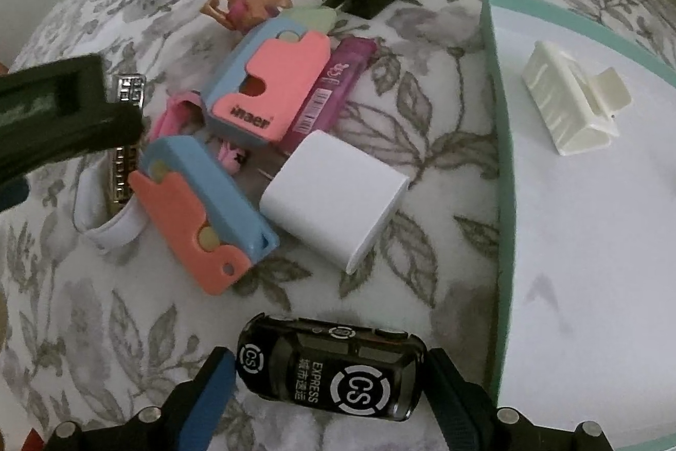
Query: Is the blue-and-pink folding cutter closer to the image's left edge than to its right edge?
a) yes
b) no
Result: a
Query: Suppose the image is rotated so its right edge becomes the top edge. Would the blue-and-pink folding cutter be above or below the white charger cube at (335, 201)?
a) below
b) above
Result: a
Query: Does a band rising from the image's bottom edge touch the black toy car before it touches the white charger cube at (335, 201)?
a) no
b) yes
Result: b
